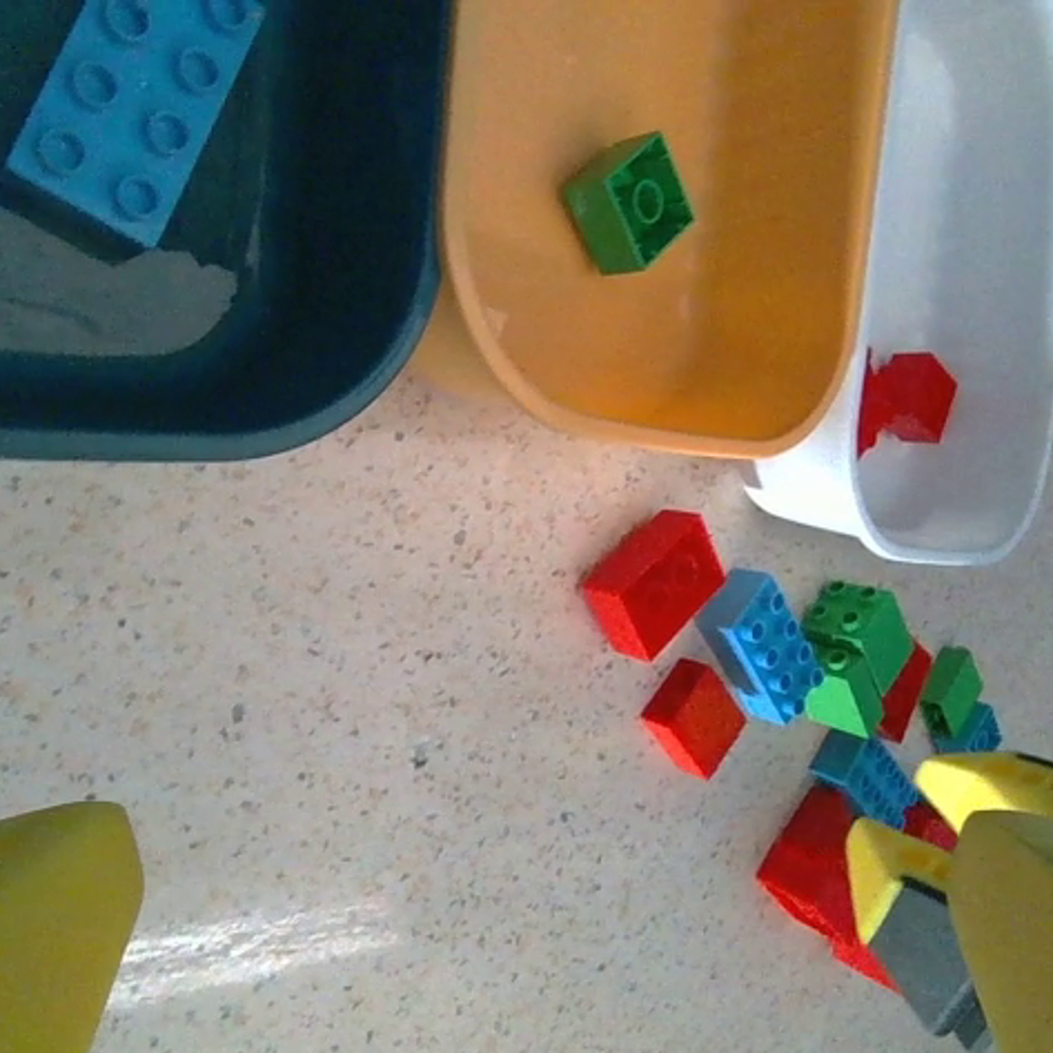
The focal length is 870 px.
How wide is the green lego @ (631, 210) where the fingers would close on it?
approximately 37 mm
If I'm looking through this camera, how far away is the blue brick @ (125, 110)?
approximately 186 mm
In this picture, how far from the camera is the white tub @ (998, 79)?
approximately 383 mm
